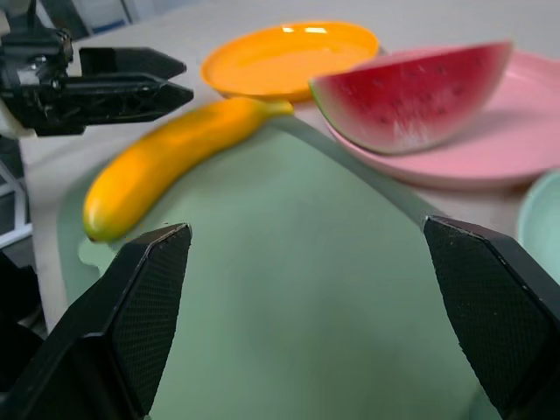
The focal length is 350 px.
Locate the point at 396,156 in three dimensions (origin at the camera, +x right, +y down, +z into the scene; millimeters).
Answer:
(91, -40, 258)

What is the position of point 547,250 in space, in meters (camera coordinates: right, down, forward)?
(0.135, 0.020, 0.170)

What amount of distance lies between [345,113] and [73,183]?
0.246 m

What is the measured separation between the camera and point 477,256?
76mm

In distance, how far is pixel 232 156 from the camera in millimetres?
293

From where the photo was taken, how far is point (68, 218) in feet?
0.904

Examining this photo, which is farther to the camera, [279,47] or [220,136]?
[279,47]

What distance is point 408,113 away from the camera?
0.246 metres

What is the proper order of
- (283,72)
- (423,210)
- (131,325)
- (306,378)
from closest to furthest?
1. (131,325)
2. (306,378)
3. (423,210)
4. (283,72)

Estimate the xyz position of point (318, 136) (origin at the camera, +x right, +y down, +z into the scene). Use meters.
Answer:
(0.037, -0.063, 0.295)

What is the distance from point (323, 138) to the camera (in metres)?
0.292

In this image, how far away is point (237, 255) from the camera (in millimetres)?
219

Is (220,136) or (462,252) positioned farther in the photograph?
(220,136)

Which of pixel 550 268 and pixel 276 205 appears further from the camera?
pixel 276 205

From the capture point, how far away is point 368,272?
0.192 metres

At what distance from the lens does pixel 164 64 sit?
30.3cm

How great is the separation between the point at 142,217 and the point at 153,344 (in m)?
0.187

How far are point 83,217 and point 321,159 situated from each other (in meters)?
0.175

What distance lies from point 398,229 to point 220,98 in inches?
10.18

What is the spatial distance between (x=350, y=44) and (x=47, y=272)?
0.394m

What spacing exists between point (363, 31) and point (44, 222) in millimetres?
386

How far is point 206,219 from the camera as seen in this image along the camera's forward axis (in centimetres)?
24.8

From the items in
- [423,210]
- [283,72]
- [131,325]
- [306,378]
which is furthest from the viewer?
[283,72]
